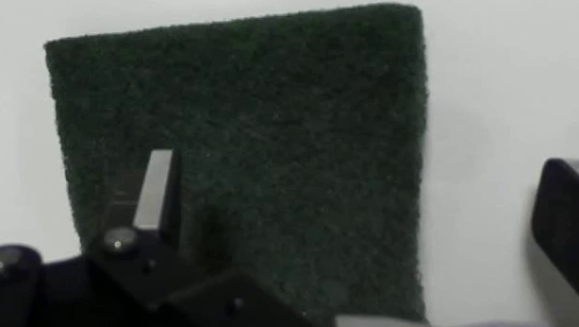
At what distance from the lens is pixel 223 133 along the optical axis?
0.195 metres

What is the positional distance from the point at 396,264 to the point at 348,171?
0.031m

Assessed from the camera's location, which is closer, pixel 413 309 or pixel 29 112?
pixel 413 309

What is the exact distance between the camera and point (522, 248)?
7.22 inches

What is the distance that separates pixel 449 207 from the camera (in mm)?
187

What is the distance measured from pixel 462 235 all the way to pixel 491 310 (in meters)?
0.024

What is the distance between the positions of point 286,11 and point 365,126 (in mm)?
39

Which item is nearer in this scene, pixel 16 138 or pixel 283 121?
pixel 283 121

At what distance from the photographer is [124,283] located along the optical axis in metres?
0.105

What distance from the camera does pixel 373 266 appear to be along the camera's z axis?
7.80 inches

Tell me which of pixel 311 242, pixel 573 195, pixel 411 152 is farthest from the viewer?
pixel 311 242

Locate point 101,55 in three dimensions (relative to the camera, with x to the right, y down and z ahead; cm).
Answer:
(-5.8, -3.3, 19.0)

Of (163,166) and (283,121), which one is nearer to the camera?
(163,166)

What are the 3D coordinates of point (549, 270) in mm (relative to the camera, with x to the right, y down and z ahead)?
(68, 28, 184)

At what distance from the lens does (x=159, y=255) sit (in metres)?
0.114

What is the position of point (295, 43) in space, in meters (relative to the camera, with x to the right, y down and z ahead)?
(0.001, -0.033, 0.177)

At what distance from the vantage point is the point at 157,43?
185 millimetres

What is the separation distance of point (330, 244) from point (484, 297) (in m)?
0.044

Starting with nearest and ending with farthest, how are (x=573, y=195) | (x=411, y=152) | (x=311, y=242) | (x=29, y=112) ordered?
1. (x=573, y=195)
2. (x=411, y=152)
3. (x=311, y=242)
4. (x=29, y=112)

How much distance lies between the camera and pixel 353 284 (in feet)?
0.664

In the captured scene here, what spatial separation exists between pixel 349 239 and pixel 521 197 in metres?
0.048

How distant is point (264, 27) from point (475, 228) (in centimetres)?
8.0

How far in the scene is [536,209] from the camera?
0.543 ft
